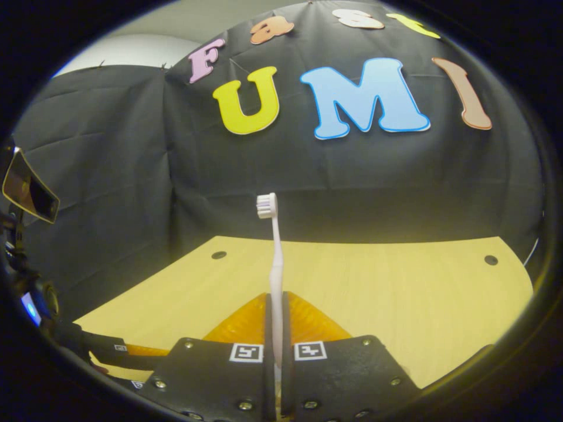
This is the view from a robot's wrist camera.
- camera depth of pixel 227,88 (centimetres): 60
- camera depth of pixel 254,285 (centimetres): 40
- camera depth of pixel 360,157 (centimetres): 49
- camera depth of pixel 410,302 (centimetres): 25
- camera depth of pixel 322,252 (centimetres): 53
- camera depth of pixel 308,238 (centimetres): 67
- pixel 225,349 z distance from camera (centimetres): 6
